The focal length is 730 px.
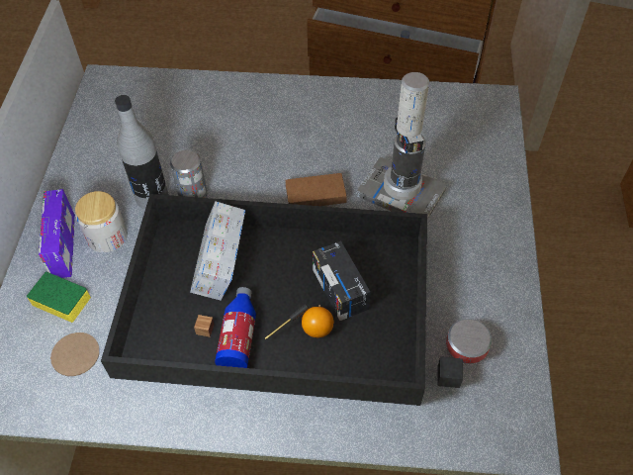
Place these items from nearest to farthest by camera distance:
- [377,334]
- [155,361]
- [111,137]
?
1. [155,361]
2. [377,334]
3. [111,137]

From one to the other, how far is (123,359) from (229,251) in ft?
0.971

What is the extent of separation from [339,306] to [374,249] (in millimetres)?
197

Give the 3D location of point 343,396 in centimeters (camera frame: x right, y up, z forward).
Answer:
(5.1, -29.9, 138.5)

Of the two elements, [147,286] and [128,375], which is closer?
[128,375]

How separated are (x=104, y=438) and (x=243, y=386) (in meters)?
0.271

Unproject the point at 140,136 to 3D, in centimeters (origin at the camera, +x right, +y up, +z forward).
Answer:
(-36.0, 20.8, 150.4)

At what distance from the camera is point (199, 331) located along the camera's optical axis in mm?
1460

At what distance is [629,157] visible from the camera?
271.9 cm

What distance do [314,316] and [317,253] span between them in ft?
0.463

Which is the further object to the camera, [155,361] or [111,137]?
[111,137]

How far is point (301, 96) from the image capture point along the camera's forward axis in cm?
187.3

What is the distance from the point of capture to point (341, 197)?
165.1 cm

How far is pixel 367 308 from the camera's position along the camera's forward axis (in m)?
1.497

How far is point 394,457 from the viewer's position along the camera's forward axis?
1.329m

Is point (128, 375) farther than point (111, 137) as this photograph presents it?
No

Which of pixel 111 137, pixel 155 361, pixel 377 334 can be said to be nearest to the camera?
pixel 155 361

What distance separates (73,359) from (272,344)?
0.391 meters

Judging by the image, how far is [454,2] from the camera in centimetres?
220.5

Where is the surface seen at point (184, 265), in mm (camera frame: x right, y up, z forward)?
(-283, -60, 1572)

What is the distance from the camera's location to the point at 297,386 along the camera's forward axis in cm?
136.9

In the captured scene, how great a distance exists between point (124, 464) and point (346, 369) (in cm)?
96.1

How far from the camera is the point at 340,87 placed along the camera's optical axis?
6.202 feet
